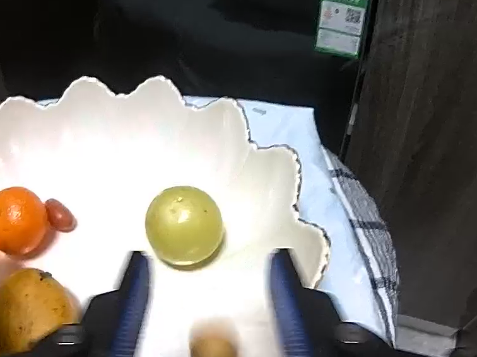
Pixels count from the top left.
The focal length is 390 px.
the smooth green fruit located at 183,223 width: 4.5 cm
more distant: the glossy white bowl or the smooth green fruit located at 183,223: the glossy white bowl
